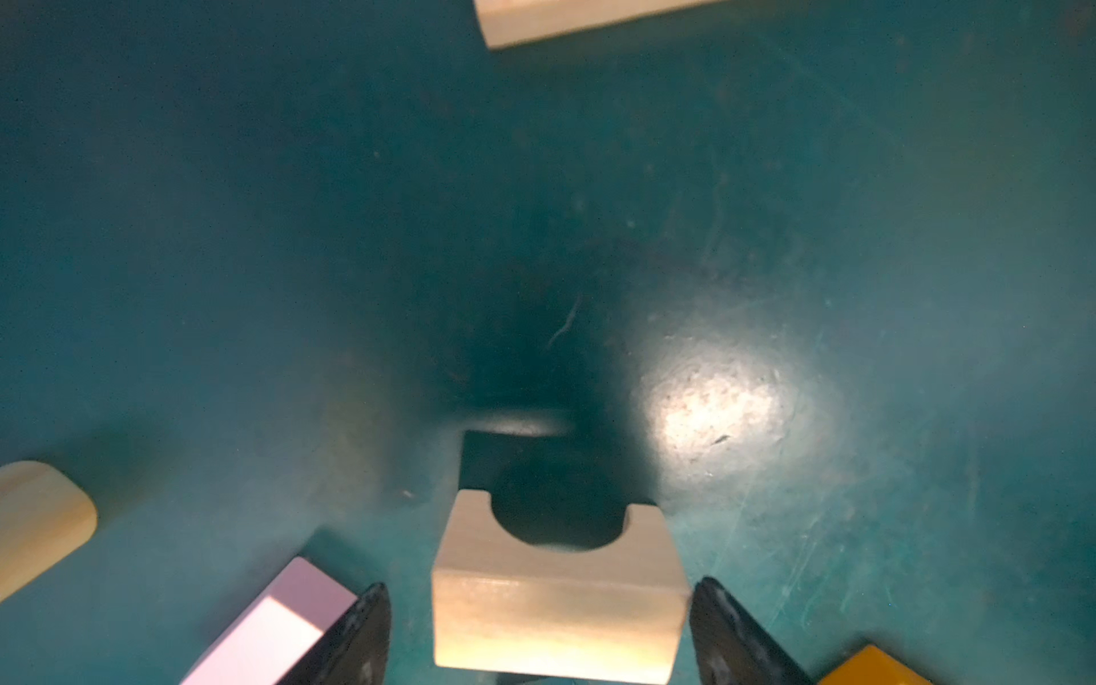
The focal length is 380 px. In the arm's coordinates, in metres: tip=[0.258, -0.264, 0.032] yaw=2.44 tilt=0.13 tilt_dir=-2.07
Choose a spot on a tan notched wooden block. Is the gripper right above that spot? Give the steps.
Tan notched wooden block: at (534, 609)
Going straight down, the gripper lands at: (537, 601)
Error right in the image: about 0.000 m
Error up in the image: about 0.006 m (measured parallel to the ground, though from here the point appears below the landing spot)
Image right, in the arm's axes = (cos(yaw), sin(yaw)) = (cos(2.44), sin(2.44)) = (-0.764, 0.645)
Image up, in the arm's axes = (-sin(yaw), cos(yaw)) = (-0.645, -0.764)
Move = error right * image right + error up * image up = 0.000 * (-0.764, 0.645) + 0.006 * (-0.645, -0.764) = (-0.004, -0.005) m
New position = tip + move = (0.258, -0.264) + (-0.004, -0.005) = (0.254, -0.269) m
Distance to move = sqrt((-0.004)^2 + (-0.005)^2) = 0.006 m
Lined up (within 0.02 m)? 0.006 < 0.02, so yes
